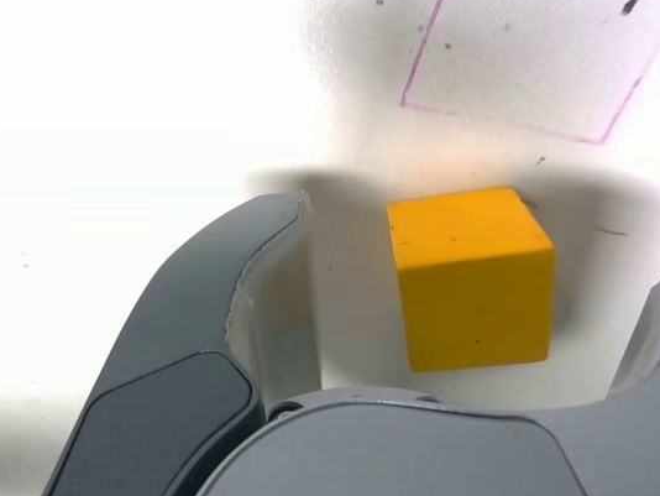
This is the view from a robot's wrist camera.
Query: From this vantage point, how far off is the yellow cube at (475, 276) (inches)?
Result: 5.1
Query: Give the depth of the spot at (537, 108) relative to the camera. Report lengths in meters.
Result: 0.145
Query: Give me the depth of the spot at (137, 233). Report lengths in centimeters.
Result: 17.2
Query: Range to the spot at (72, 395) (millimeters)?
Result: 219
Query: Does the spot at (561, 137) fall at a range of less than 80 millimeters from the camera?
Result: No.
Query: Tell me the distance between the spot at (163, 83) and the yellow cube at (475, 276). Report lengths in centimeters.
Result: 10.7
